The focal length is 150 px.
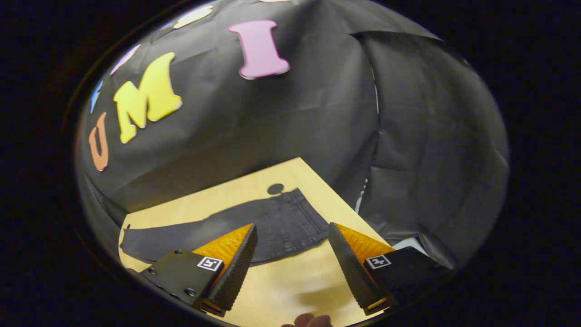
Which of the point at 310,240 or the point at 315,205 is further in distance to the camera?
the point at 315,205

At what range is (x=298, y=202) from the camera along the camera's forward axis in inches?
13.22

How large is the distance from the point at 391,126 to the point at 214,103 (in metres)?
0.741

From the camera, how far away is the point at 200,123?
39.8 cm

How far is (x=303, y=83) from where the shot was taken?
427 mm

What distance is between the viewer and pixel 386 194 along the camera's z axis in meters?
0.705

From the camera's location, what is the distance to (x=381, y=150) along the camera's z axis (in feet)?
2.083

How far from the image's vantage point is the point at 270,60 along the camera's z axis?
13.87 inches

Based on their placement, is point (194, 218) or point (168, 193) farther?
point (168, 193)

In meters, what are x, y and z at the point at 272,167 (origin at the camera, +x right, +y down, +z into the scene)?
(-0.067, 0.003, 0.521)

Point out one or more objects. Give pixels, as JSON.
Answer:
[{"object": "light wooden table", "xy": [290, 281]}]

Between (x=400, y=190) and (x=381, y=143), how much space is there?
12.53 inches

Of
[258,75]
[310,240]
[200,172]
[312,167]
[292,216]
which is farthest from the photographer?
[312,167]

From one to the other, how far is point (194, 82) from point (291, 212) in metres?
0.532

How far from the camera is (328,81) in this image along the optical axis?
443 mm

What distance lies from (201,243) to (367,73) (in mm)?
881

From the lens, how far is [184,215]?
0.353 meters

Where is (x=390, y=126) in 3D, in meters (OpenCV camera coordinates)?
(0.470, -0.219, 0.551)
